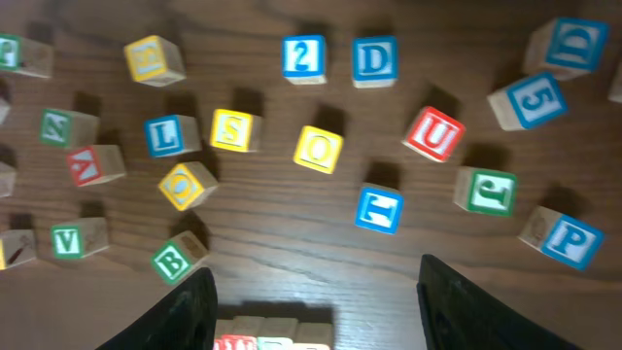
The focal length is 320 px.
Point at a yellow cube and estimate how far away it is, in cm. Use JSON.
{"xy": [189, 184], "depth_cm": 25.5}
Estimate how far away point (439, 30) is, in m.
0.243
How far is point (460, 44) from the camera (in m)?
0.241
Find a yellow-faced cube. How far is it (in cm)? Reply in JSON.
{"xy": [318, 150], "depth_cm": 23.6}
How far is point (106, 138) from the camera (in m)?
0.297
